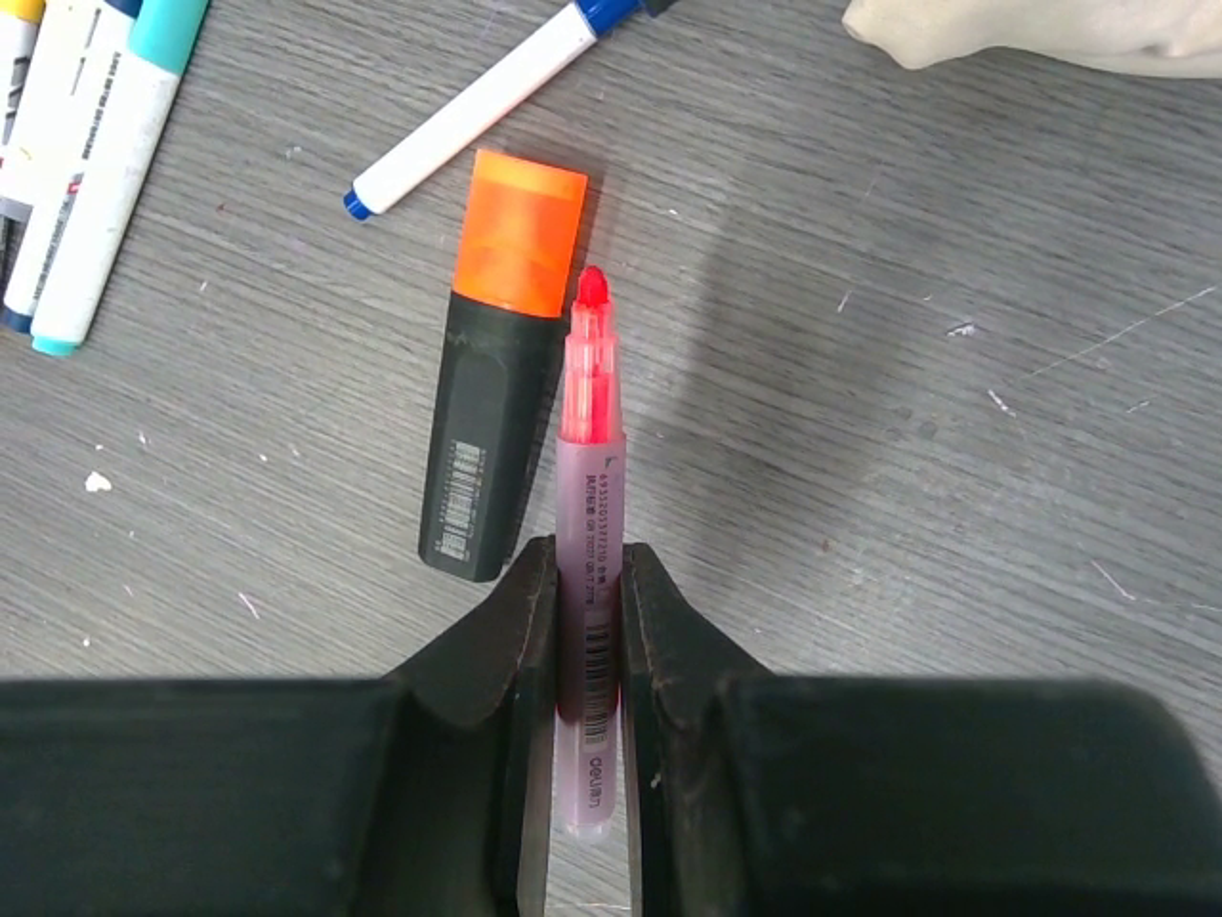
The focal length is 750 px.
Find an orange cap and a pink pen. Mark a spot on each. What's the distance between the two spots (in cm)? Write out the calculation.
Orange cap: pixel (524, 205), depth ≈ 16.4 cm
Pink pen: pixel (592, 449), depth ≈ 11.7 cm
Offset across the image ≈ 5.7 cm
Depth offset = 16.4 - 11.7 = 4.7 cm
Distance = √(offset across the image² + depth offset²) = √(5.7² + 4.7²) = 7.4 cm
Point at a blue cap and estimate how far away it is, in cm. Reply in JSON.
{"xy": [58, 348], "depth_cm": 22.2}
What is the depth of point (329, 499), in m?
0.218
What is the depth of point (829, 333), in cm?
16.9
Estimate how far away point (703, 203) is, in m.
0.169
